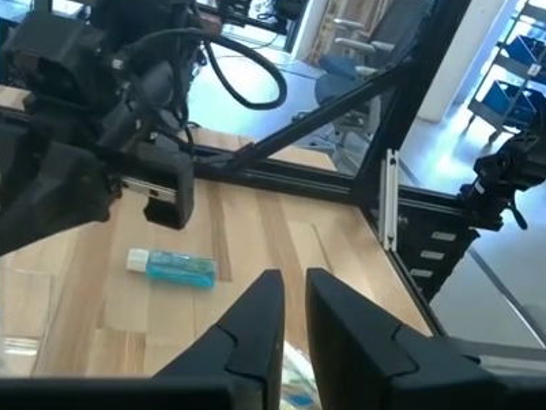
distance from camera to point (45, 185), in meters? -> 0.248
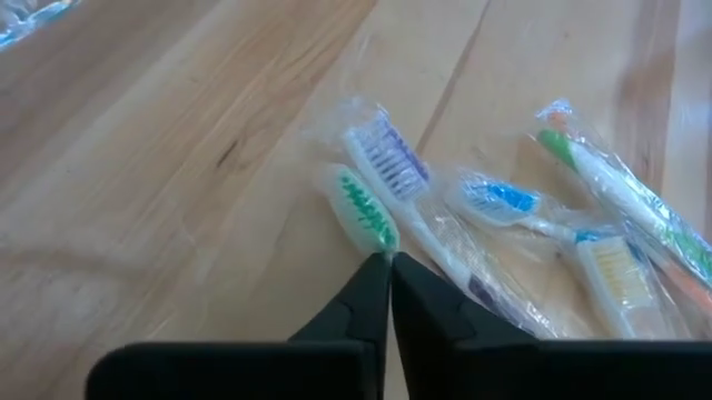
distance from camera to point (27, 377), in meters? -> 0.080
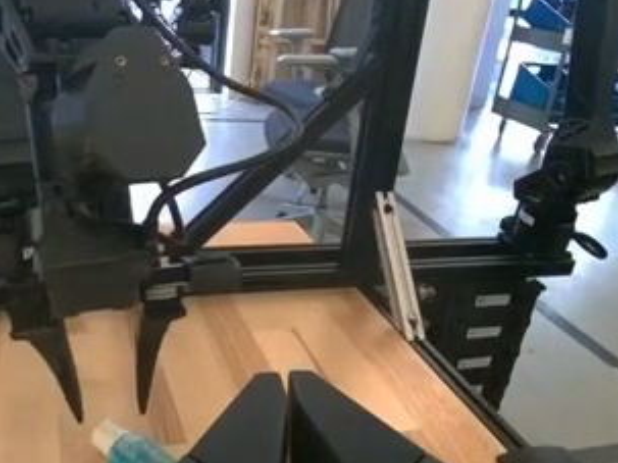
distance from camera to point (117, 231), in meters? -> 0.350
